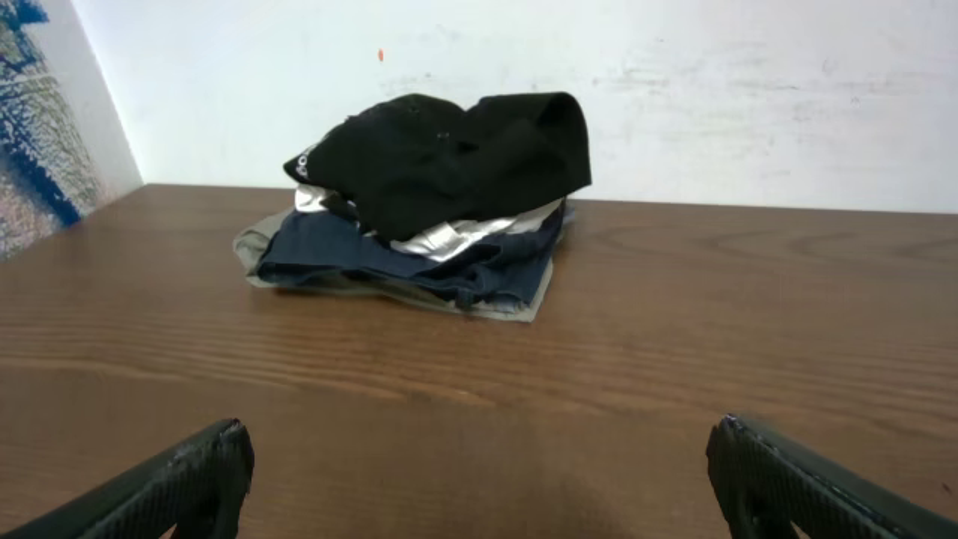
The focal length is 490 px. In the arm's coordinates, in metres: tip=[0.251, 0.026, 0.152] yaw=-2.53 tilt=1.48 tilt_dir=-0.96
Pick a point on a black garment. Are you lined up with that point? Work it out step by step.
Black garment: at (430, 163)
Where the gripper would land if lowered straight down: below the picture
Offset right in the picture ≈ -0.040 m
Offset up in the picture ≈ 0.303 m
Picture right, in the arm's axes = (cos(yaw), sin(yaw)) = (cos(-2.53), sin(-2.53)) = (-0.819, -0.574)
Picture up, in the arm's axes = (-sin(yaw), cos(yaw)) = (0.574, -0.819)
Move = offset right × picture right + offset up × picture up = -0.040 × (-0.819, -0.574) + 0.303 × (0.574, -0.819) = (0.207, -0.225) m
Goal = tip + move = (0.251, 0.026) + (0.207, -0.225) = (0.458, -0.199) m
Distance to move = √(0.207² + (-0.225)²) = 0.306 m
Lined up (within 0.02 m)? 0.306 ≥ 0.02, so no
